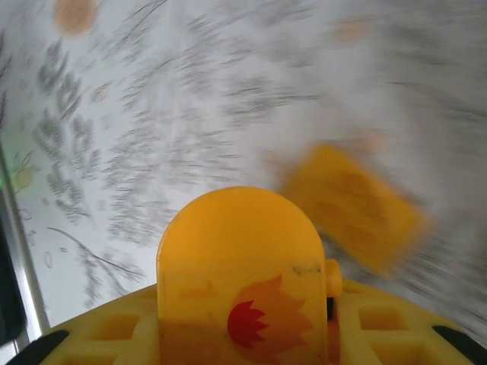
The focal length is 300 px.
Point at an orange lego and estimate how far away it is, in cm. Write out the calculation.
Position in the image: (351, 205)
Edges: (299, 165), (406, 248)
Size in pixels = √((406 − 299)² + (248 − 165)²) = 135 px
True size ≈ 6.2 cm
Depth = focal length × true size / size in pixels = 300 × 6.2 / 135 = 13.8 cm
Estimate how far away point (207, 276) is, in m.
0.067
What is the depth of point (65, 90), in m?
0.178
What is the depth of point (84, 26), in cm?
18.0
